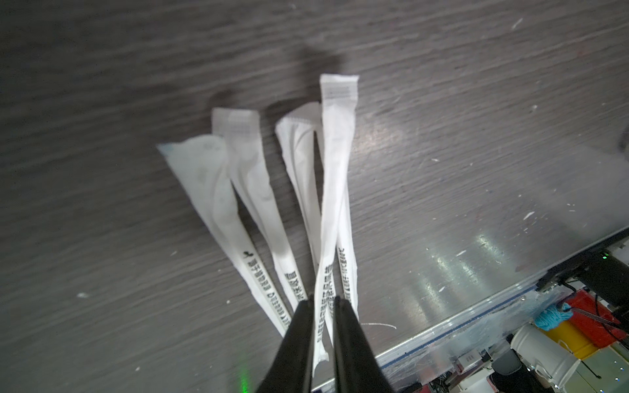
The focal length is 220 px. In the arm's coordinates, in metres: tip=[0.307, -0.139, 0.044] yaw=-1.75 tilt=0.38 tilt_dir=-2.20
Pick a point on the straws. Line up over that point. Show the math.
Straws: at (335, 190)
Spot straight below the gripper: (302, 259)
Offset right in the picture ≈ 0.013 m
Offset up in the picture ≈ 0.048 m
Picture right, in the arm's axes = (cos(yaw), sin(yaw)) = (cos(-1.75), sin(-1.75)) = (-0.178, -0.984)
Picture up, in the arm's axes = (-sin(yaw), cos(yaw)) = (0.984, -0.178)
Move = offset right × picture right + offset up × picture up = 0.013 × (-0.178, -0.984) + 0.048 × (0.984, -0.178) = (0.045, -0.021) m
Goal = tip + move = (0.307, -0.139) + (0.045, -0.021) = (0.352, -0.160) m
Distance to move = √(0.045² + (-0.021)²) = 0.050 m
Lined up already (within 0.02 m)? 0.050 ≥ 0.02, so no
